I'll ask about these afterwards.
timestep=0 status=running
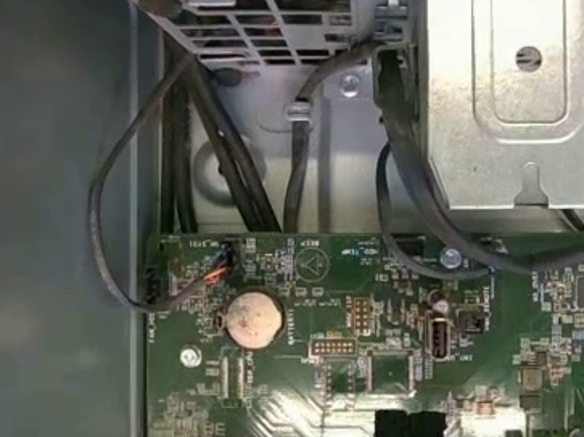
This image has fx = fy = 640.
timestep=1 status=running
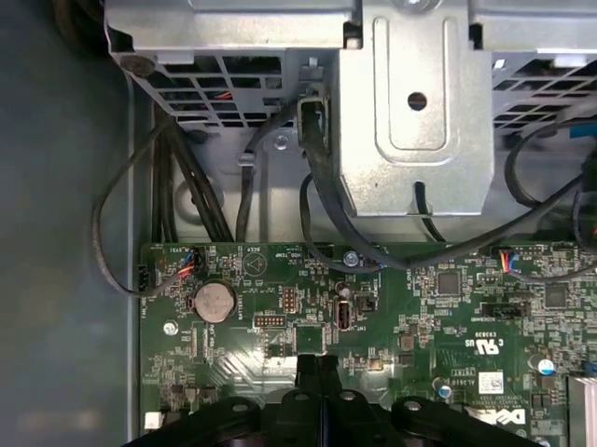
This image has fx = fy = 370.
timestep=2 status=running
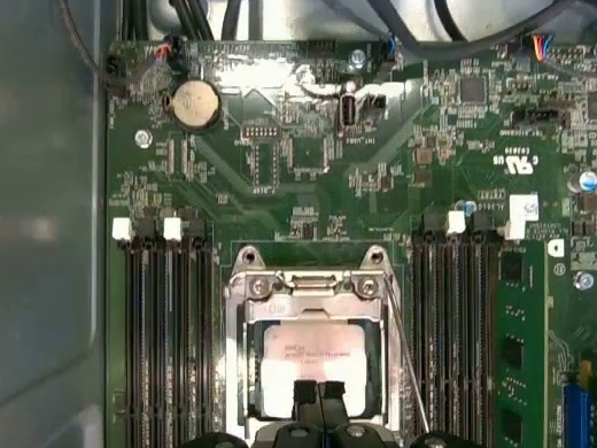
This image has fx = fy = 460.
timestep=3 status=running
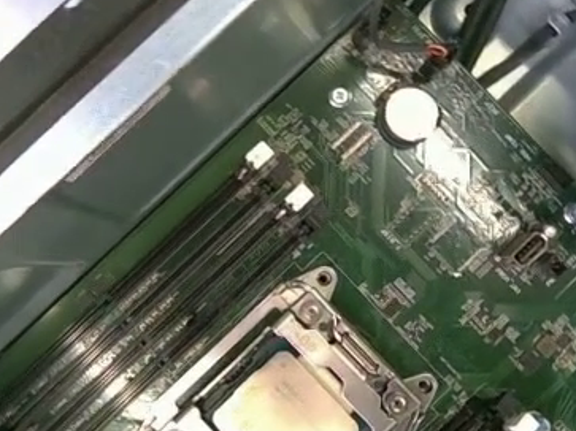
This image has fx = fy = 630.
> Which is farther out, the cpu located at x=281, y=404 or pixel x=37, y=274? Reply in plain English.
That would be the cpu located at x=281, y=404.
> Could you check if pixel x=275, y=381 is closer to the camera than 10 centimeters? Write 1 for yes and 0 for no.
0
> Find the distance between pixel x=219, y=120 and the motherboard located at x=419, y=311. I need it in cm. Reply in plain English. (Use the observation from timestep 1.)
About 14.5 centimeters apart.
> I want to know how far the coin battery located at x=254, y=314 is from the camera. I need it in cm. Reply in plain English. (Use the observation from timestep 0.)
It's roughly 23.0 centimeters from the lens.
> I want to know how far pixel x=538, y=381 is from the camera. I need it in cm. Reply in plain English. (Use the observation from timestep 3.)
The camera is 24.6 centimeters from pixel x=538, y=381.
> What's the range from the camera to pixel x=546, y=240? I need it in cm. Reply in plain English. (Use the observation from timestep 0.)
22.4 centimeters or so.
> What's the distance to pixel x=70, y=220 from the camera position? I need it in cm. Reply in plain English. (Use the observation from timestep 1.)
It's 13.7 centimeters away.
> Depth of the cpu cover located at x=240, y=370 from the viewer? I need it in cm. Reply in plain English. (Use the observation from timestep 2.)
About 19.5 centimeters from the camera.
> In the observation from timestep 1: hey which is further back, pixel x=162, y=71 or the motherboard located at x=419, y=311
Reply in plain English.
The motherboard located at x=419, y=311 is farther.
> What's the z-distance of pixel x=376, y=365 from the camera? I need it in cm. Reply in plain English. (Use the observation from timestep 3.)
The depth is 23.5 centimeters.
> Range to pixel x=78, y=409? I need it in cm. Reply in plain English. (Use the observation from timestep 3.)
22.9 centimeters, roughly.
